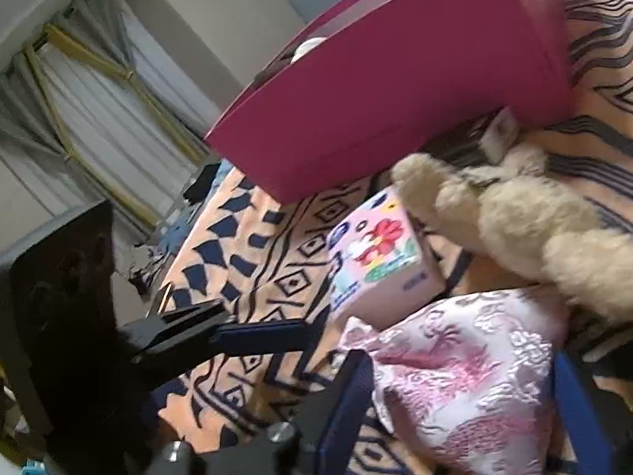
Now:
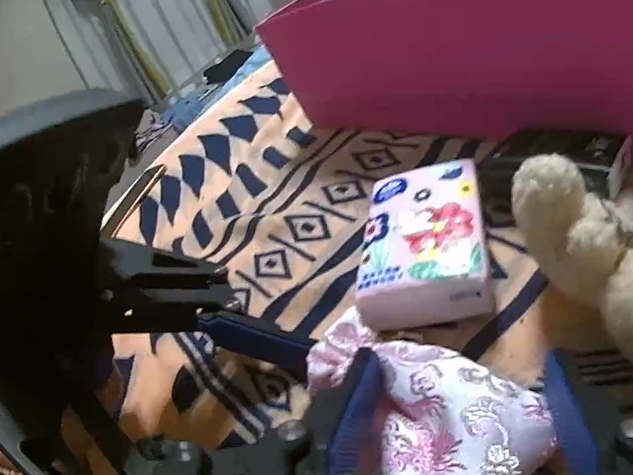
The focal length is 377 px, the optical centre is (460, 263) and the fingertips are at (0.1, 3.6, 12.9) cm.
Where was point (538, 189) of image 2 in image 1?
[404, 185]
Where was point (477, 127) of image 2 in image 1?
[398, 152]
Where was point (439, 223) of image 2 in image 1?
[377, 238]
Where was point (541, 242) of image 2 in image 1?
[435, 221]
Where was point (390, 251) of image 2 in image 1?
[348, 274]
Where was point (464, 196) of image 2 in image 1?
[391, 211]
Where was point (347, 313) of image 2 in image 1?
[349, 324]
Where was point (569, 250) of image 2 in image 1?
[443, 218]
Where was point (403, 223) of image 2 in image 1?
[353, 250]
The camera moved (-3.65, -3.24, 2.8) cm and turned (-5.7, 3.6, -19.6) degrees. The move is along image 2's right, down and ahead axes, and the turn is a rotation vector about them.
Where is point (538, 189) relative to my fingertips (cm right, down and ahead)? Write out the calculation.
Same point in image 1: (404, 185)
Lens distortion: small
Without the rotation = (404, 185) rotated by (5.7, -3.6, 19.6) degrees = (415, 126)
Parallax in x = 415 - 538 = -123 px
Pixels from centre = 415 - 460 = -45 px
Depth = (focal length · move right - pixels from centre · move ahead) / parallax = (377 · (-3.65) - (-45) · 2.8) / (-123) = (-1376.05 - (-126)) / (-123) = -1250.05 / (-123) = 10.2 cm
Right of the camera = (x - centre x) · depth / focal length = (538 - 460) · 10.2 / 377 = 2.1 cm
Down from the camera = (y - centre y) · depth / focal length = (189 - 263) · 10.2 / 377 = -2.0 cm
Offset = (right, down, depth) - fingertips = (2.1, -2.0, 10.2) - (0.1, 3.6, 12.9) = (2.0, -5.6, -2.7) cm
Between the fingers? no
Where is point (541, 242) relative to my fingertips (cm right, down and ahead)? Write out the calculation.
Same point in image 1: (435, 221)
Lens distortion: small
Without the rotation = (435, 221) rotated by (5.7, -3.6, 19.6) degrees = (433, 173)
Parallax in x = 433 - 541 = -108 px
Pixels from centre = 433 - 460 = -27 px
Depth = (focal length · move right - pixels from centre · move ahead) / parallax = (377 · (-3.65) - (-27) · 2.8) / (-108) = (-1376.05 - (-75.6)) / (-108) = -1300.45 / (-108) = 12.0 cm
Right of the camera = (x - centre x) · depth / focal length = (541 - 460) · 12.0 / 377 = 2.6 cm
Down from the camera = (y - centre y) · depth / focal length = (242 - 263) · 12.0 / 377 = -0.7 cm
Offset = (right, down, depth) - fingertips = (2.6, -0.7, 12.0) - (0.1, 3.6, 12.9) = (2.5, -4.3, -0.9) cm
Between the fingers? no
